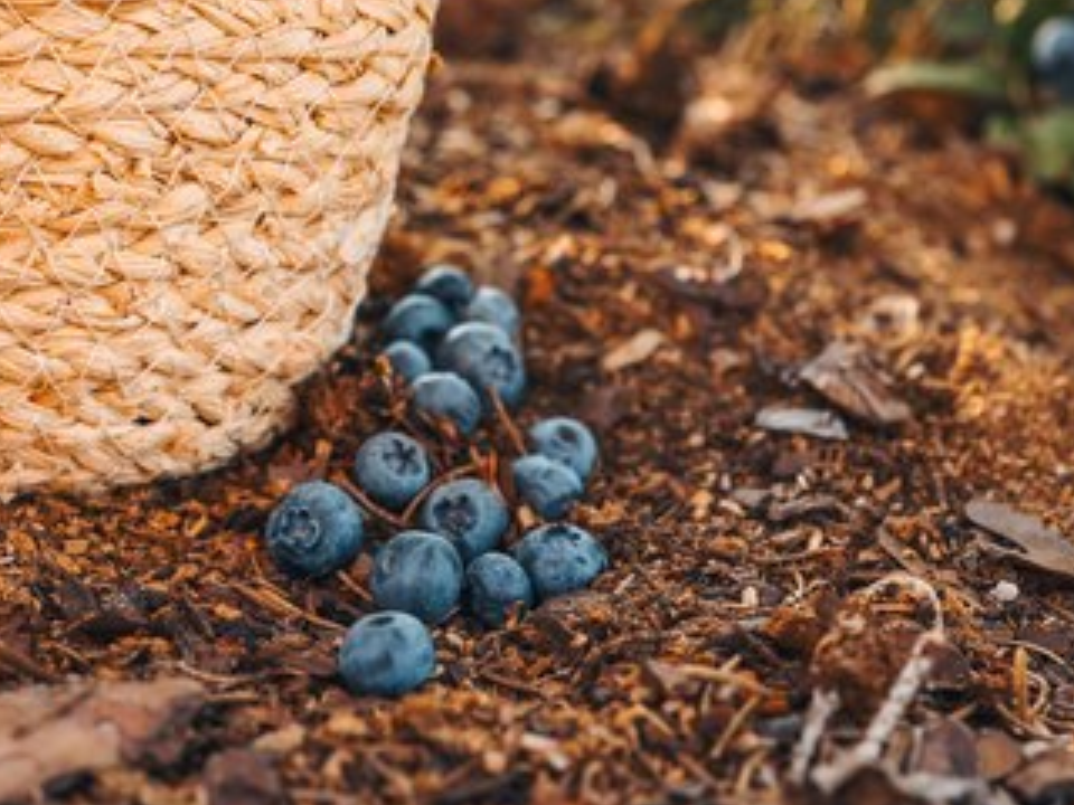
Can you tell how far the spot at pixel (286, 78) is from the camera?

46.6 cm

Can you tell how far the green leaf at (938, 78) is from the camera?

64.8 cm

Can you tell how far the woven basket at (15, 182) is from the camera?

45.5 cm

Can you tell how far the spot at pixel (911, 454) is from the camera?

51.4 cm

